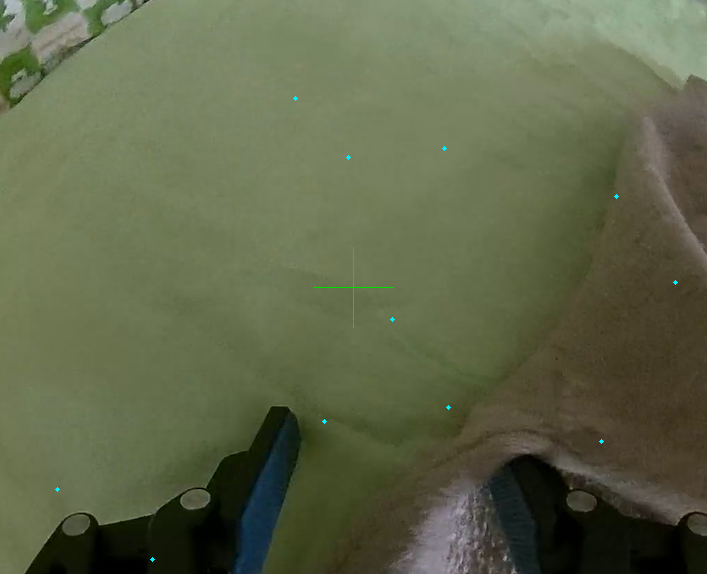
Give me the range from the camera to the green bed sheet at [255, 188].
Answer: about 150 millimeters
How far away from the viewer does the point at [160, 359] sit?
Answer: about 129 millimeters
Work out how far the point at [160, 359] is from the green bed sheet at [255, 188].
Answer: about 68 millimeters
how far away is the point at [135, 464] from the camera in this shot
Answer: about 115 millimeters
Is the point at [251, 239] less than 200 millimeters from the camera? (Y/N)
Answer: Y
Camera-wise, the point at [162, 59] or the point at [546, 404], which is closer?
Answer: the point at [546, 404]
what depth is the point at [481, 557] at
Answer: about 99 millimeters
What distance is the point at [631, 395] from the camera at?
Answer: about 108 millimeters
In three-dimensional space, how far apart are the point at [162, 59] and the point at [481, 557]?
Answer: about 247 millimeters
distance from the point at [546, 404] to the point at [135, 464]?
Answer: about 128 millimeters
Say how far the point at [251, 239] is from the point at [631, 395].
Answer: about 133 millimeters
